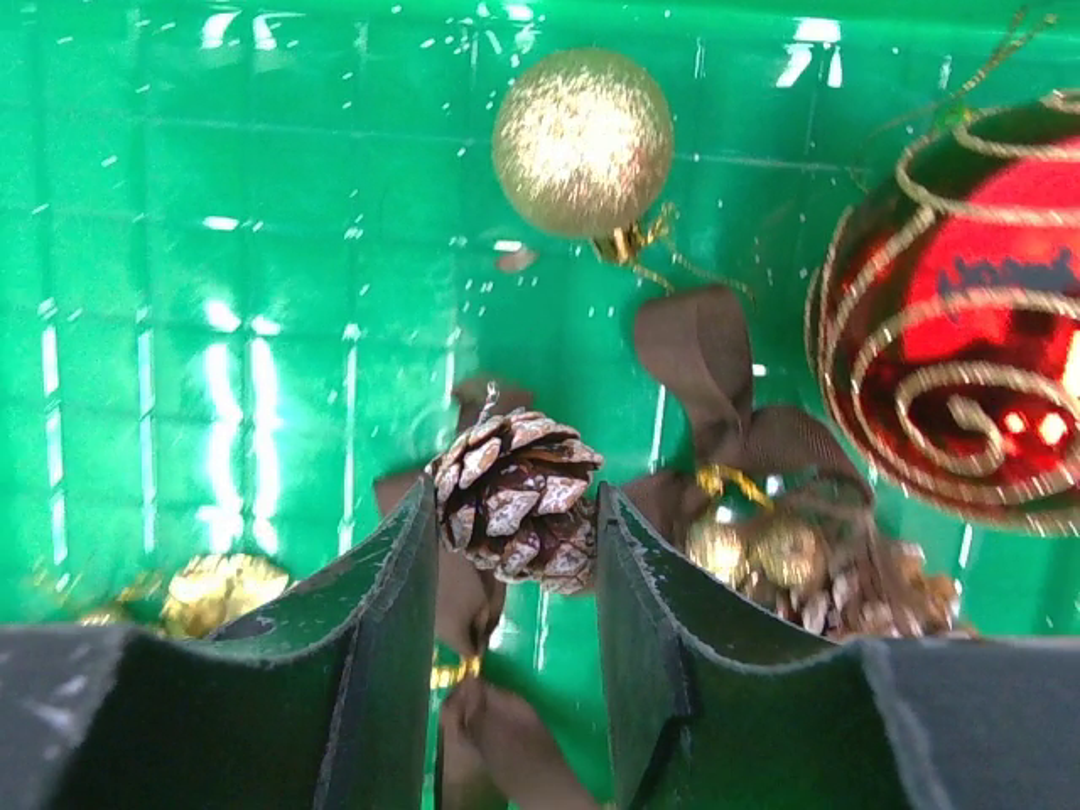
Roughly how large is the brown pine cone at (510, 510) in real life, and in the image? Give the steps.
Actual size ≈ 3.5 cm
Endpoints: (506, 580), (518, 409)
Size in pixels = √((518 − 506)² + (580 − 409)²) = 171 px
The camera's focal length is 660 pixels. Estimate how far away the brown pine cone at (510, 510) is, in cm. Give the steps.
Depth = focal length × actual size ÷ size in pixels = 660 × 3.5 ÷ 171 = 13.5 cm
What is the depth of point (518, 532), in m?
0.131
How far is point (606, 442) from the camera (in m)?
0.171
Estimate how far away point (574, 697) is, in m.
0.183
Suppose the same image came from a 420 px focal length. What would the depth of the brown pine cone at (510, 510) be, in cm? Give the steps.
Depth = focal length × actual size ÷ size in pixels = 420 × 3.5 ÷ 171 = 8.6 cm
